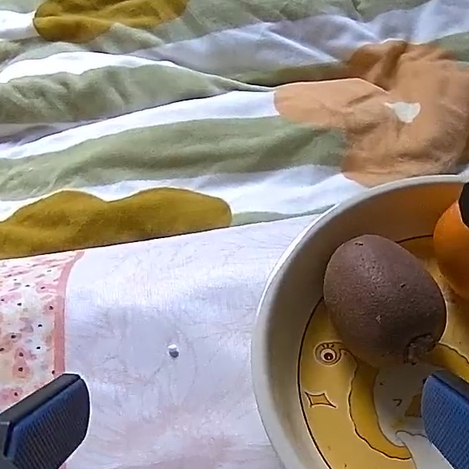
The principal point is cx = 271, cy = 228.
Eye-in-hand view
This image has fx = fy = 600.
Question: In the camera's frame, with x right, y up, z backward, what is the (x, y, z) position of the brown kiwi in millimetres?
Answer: 55, -23, -251

